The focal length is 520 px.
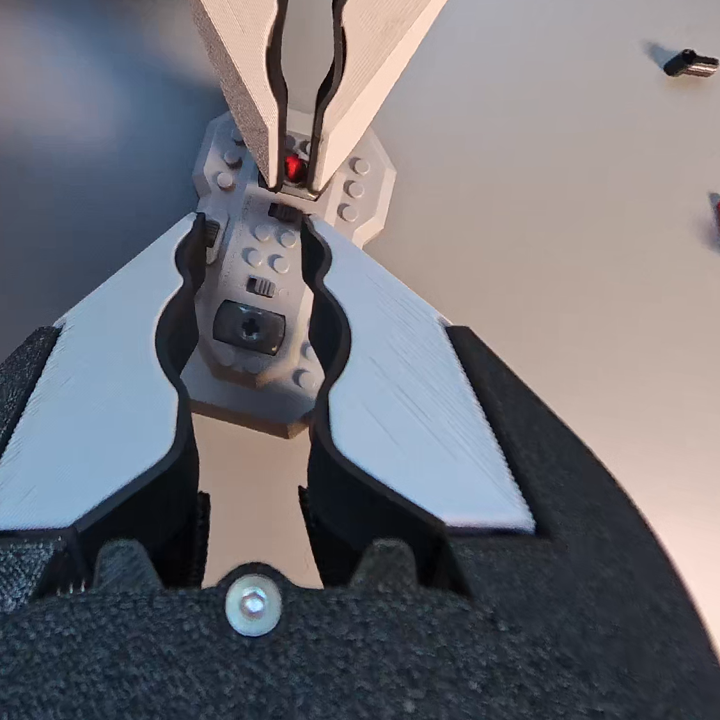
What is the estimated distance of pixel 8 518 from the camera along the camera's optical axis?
0.060 meters

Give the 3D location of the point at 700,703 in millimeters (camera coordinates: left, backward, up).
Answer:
(-30, -63, -30)

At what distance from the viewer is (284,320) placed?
0.481 ft

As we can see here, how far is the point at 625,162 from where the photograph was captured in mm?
213

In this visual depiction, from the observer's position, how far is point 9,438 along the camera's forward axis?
6.7cm

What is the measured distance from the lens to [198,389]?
0.144 metres

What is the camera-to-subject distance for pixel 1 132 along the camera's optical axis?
0.163 metres

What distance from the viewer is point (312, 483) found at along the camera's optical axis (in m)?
0.088

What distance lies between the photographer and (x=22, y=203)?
16.5 centimetres

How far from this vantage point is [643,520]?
0.076 meters

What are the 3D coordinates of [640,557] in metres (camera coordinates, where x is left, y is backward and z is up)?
(-0.030, -0.072, -0.021)
